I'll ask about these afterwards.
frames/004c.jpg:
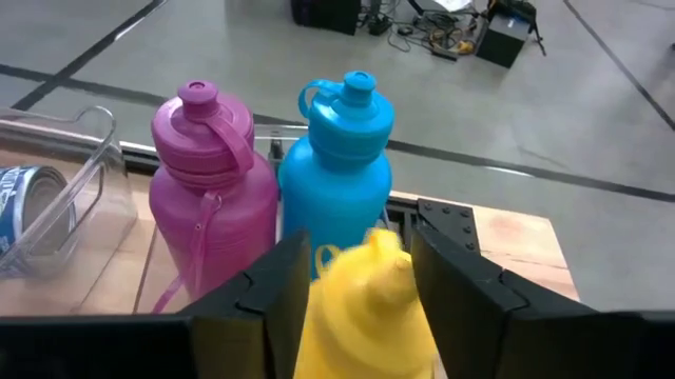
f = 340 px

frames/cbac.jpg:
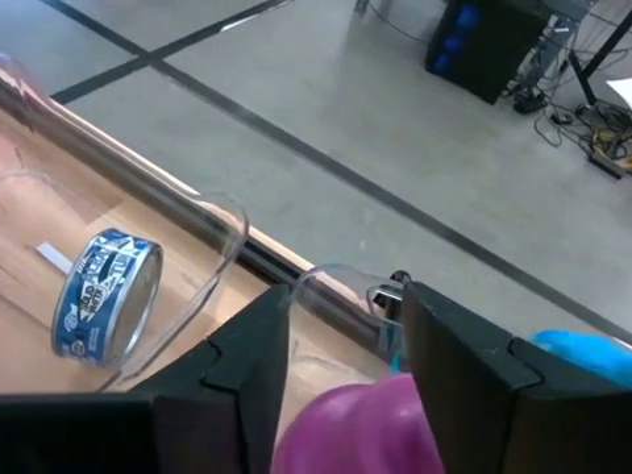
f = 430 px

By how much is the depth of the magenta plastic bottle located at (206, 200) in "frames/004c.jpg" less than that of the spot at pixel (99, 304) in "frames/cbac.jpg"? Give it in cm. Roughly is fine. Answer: 6
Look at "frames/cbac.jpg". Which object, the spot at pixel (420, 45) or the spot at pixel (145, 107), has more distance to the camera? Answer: spot at pixel (420, 45)
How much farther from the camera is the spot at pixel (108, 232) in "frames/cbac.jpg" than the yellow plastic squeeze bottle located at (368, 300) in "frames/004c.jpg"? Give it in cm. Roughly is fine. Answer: 16
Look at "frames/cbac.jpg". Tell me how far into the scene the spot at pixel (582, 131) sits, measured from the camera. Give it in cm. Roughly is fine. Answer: 250
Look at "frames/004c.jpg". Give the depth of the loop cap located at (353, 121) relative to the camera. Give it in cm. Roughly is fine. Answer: 18
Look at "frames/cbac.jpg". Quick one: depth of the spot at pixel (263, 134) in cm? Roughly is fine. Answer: 179
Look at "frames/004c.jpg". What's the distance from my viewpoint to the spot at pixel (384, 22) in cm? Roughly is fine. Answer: 260
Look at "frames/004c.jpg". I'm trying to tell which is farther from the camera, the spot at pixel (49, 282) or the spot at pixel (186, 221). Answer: spot at pixel (49, 282)
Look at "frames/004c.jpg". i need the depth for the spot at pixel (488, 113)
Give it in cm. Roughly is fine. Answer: 213
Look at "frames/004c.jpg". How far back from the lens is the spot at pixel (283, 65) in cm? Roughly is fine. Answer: 211
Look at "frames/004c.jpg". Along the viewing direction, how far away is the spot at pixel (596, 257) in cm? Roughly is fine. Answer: 150
